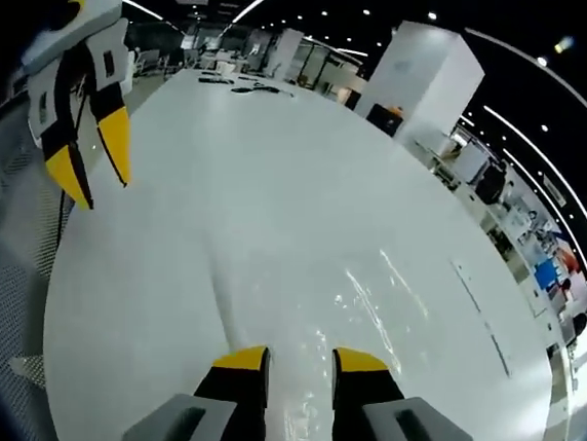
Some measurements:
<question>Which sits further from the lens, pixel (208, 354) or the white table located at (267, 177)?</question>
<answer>The white table located at (267, 177)</answer>
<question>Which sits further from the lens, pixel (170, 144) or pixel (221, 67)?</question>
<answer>Pixel (221, 67)</answer>
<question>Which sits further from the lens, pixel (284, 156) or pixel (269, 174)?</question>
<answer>Pixel (284, 156)</answer>
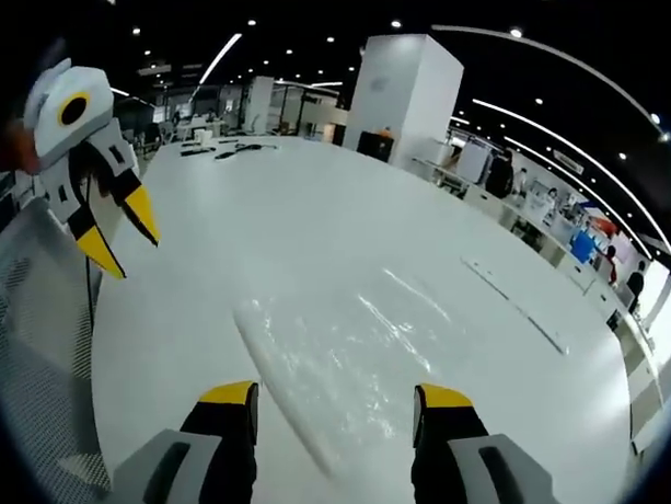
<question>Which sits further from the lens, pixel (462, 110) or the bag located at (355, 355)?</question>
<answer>Pixel (462, 110)</answer>
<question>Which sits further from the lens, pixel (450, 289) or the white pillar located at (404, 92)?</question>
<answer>The white pillar located at (404, 92)</answer>
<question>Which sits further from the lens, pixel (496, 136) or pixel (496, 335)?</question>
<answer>Pixel (496, 136)</answer>
